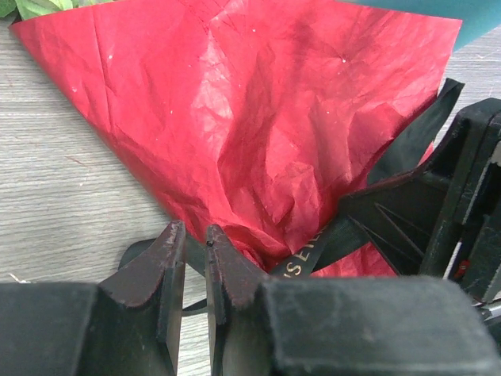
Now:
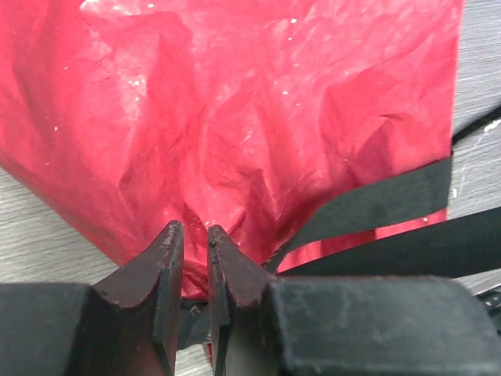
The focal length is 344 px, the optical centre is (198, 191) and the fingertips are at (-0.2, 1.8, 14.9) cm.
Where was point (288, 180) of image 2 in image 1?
[327, 179]
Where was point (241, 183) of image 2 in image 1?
[293, 177]
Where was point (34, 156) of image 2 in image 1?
[145, 132]
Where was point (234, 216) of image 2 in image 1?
[285, 203]
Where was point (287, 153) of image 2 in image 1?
[326, 157]
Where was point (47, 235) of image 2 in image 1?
[122, 208]
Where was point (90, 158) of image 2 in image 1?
[198, 138]
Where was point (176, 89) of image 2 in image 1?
[260, 96]
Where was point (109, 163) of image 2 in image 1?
[212, 144]
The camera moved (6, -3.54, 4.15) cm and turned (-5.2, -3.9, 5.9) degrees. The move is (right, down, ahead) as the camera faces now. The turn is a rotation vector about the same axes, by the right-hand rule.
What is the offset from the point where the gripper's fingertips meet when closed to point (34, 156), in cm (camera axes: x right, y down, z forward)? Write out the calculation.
Match in image 1: (145, 132)
Lens distortion: small
Without the rotation = (145, 132) rotated by (5.2, 3.9, -5.9) degrees = (161, 105)
Shift in x = 161 − 34 = 127 px
Pixels from centre = 161 − 198 = -37 px
Depth = (focal length × move right − pixels from centre × move ahead) ÷ shift = (344 × 6 − (-37) × 4.15) ÷ 127 = (2064 − (-153.55)) ÷ 127 = 2217.55 ÷ 127 = 17.5 cm
Right of the camera = (x − centre x) × depth ÷ focal length = (34 − 198) × 17.5 ÷ 344 = -8.3 cm
Down from the camera = (y − centre y) × depth ÷ focal length = (156 − 191) × 17.5 ÷ 344 = -1.8 cm
From the fingertips = (right, down, depth) − fingertips = (-8.3, -1.8, 17.5) − (-0.2, 1.8, 14.9) = (-8.1, -3.6, 2.6) cm
Would closing now pinch that exact spot? no
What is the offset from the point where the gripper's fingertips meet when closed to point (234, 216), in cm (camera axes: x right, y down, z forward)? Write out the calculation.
Match in image 1: (285, 203)
Lens distortion: small
Without the rotation = (285, 203) rotated by (5.2, 3.9, -5.9) degrees = (310, 161)
Shift in x = 310 − 234 = 76 px
Pixels from centre = 310 − 198 = 112 px
Depth = (focal length × move right − pixels from centre × move ahead) ÷ shift = (344 × 6 − 112 × 4.15) ÷ 76 = (2064 − 464.8) ÷ 76 = 1599.2 ÷ 76 = 21.0 cm
Right of the camera = (x − centre x) × depth ÷ focal length = (234 − 198) × 21.0 ÷ 344 = 2.2 cm
Down from the camera = (y − centre y) × depth ÷ focal length = (216 − 191) × 21.0 ÷ 344 = 1.5 cm
From the fingertips = (right, down, depth) − fingertips = (2.2, 1.5, 21.0) − (-0.2, 1.8, 14.9) = (2.4, -0.3, 6.1) cm
Would closing now pinch that exact spot? no
